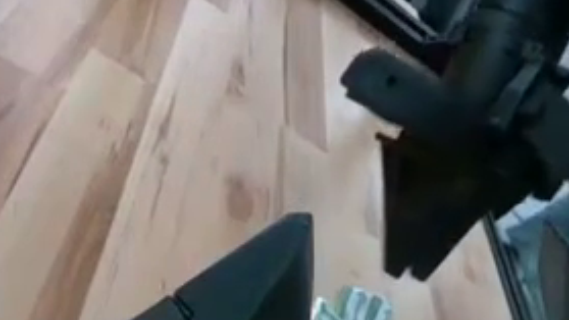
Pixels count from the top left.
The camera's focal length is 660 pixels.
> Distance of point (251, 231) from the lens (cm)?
I'd estimate 38.0 cm.
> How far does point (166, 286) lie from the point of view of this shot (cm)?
31.5 cm.
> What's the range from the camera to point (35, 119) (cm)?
Depth: 33.4 cm.
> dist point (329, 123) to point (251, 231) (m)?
That's roughly 0.174 m.
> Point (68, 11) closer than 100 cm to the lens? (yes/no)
yes
